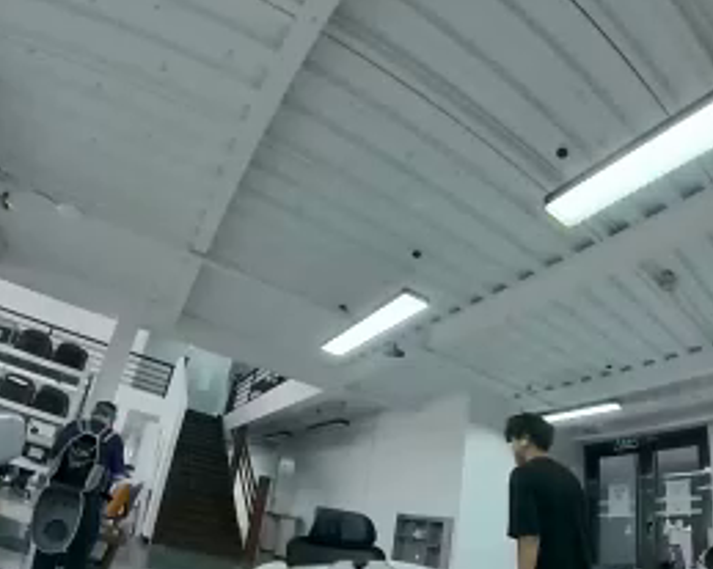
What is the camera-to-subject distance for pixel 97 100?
2.001 m

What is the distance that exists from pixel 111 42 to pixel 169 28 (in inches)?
13.10

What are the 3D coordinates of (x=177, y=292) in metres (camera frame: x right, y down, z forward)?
(-1.519, 0.042, 3.401)

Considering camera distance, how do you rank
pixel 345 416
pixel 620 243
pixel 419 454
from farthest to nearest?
pixel 345 416 → pixel 419 454 → pixel 620 243

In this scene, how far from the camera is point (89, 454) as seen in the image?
2.217m

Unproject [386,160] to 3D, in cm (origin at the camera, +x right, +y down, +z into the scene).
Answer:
(15.4, -64.5, 215.7)

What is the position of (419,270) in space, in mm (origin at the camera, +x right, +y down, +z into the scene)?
(444, -102, 2924)

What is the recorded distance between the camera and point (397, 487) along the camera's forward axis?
450.4 cm

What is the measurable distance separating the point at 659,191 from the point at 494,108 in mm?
1004

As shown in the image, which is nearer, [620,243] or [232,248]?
[620,243]

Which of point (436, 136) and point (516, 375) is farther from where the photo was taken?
point (516, 375)

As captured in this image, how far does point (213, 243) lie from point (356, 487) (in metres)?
3.760

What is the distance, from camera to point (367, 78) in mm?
1773

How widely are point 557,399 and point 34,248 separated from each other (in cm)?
552.3

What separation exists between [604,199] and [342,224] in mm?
1527

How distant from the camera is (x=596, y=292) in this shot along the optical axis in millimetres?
2746

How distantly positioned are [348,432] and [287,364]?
1.817m

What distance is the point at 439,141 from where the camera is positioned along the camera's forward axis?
199.5cm

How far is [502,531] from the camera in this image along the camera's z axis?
391.0 centimetres

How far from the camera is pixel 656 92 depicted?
1.497 m

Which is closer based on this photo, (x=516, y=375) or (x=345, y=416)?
(x=516, y=375)

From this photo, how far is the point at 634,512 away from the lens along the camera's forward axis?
4.059 meters

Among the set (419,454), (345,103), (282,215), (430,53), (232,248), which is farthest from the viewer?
(419,454)
